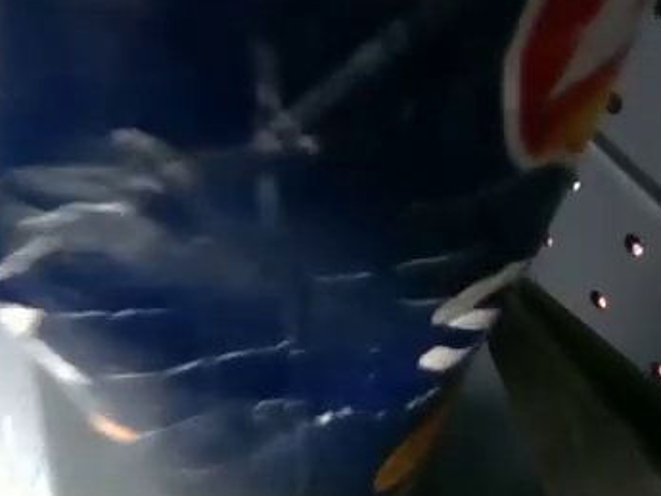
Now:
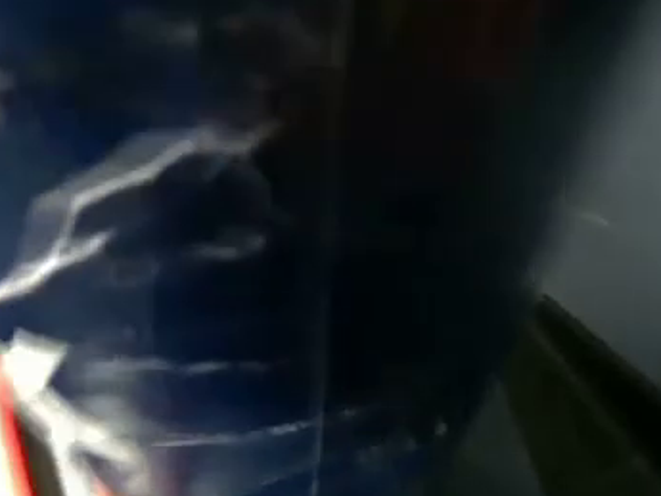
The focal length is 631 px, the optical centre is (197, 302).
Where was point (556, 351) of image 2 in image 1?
on the gripper
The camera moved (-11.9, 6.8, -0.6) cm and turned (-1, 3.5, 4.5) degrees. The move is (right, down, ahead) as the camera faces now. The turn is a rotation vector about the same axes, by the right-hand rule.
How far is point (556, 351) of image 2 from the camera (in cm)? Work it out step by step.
Match in image 1: it moves with the camera, so can't triangulate
Depth by eye: about 9.6 cm
